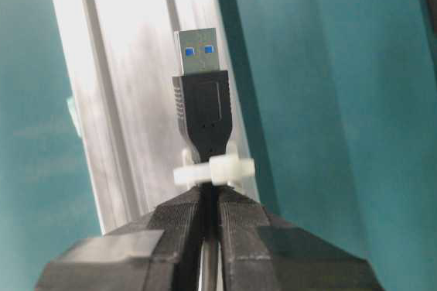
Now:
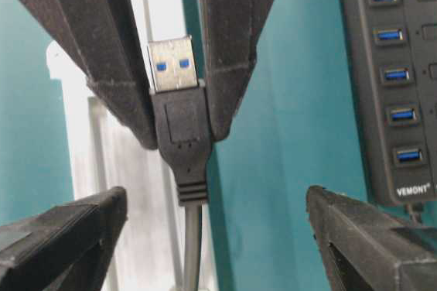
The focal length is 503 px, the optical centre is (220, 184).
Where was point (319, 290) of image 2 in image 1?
[372, 147]
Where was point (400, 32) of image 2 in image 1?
out of view
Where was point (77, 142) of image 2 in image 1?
out of view
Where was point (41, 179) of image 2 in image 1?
[26, 38]
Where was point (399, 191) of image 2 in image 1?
out of view
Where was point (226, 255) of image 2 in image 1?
[254, 112]
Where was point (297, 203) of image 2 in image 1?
[338, 43]
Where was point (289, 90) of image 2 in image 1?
out of view
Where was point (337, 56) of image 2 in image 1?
out of view
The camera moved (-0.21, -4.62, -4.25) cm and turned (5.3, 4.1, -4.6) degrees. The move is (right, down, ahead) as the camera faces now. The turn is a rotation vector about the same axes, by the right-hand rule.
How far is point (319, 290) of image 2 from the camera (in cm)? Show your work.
Match in image 1: (372, 147)
Lens distortion: small
With the camera's turn undone = (372, 147) rotated by (-5.3, -4.1, 4.6) degrees = (334, 204)
Disparity in y = 204 - 290 = -86 px
Pixels from centre = 204 - 184 = 20 px
Depth = (focal length * move down - pixels from centre * move ahead) / disparity = (503 * (-4.62) - 20 * (-4.25)) / (-86) = (-2323.86 - (-85)) / (-86) = -2238.86 / (-86) = 26.0 cm
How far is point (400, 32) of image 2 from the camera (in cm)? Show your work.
Match in image 1: out of view, so can't triangulate
Estimated depth ~ 25.8 cm
